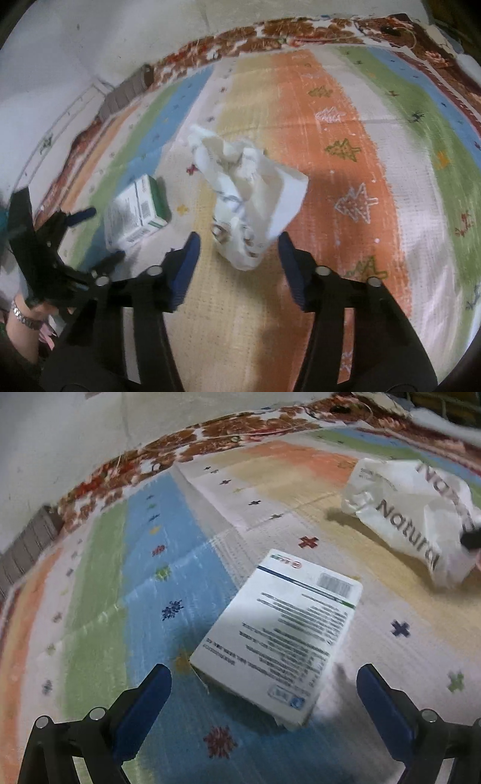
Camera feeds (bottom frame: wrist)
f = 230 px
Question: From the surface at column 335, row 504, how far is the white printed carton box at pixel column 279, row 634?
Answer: approx 7.8 in

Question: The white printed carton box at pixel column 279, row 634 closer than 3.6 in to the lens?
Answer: No

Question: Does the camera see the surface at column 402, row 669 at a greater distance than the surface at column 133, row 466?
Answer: No

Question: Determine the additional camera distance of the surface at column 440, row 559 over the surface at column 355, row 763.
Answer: The surface at column 440, row 559 sits 2.1 in further back.

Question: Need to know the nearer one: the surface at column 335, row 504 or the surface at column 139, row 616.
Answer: The surface at column 139, row 616 is nearer the lens.

